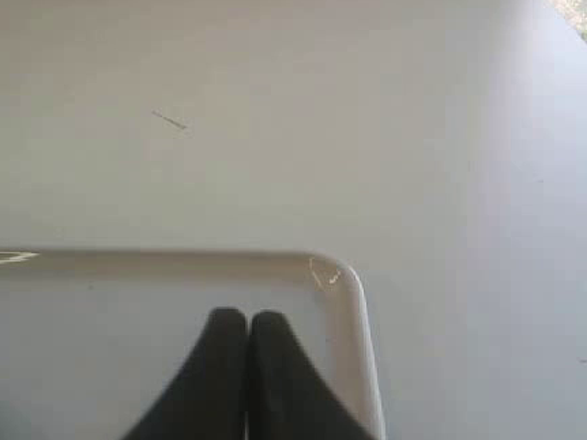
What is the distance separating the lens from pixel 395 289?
1.127 feet

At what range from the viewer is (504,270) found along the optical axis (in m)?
0.355

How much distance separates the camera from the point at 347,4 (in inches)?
25.22

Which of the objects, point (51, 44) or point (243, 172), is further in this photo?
point (51, 44)

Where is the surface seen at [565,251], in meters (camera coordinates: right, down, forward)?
(0.141, 0.016, 0.366)

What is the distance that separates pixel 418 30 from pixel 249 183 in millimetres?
265

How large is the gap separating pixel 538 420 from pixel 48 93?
0.407 meters

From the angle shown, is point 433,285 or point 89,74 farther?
point 89,74

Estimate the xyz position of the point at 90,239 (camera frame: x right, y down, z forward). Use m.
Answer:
(-0.115, 0.011, 0.375)

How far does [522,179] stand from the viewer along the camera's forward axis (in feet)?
1.363

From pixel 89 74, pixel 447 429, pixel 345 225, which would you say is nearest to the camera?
pixel 447 429

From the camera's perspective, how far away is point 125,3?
2.151ft

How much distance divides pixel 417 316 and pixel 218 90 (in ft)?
0.849

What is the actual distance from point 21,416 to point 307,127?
264mm

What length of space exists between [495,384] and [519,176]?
0.161 m

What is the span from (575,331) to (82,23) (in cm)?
50.1

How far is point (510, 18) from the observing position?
2.000 feet

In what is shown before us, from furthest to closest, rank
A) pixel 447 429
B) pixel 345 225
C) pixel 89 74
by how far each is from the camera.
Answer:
pixel 89 74
pixel 345 225
pixel 447 429

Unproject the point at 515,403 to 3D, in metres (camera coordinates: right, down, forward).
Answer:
(0.091, 0.075, 0.293)

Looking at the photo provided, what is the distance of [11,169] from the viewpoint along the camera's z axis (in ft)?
1.409

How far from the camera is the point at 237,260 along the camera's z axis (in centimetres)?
35.4

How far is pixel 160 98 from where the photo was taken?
1.639 ft

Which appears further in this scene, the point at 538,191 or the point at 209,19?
the point at 209,19
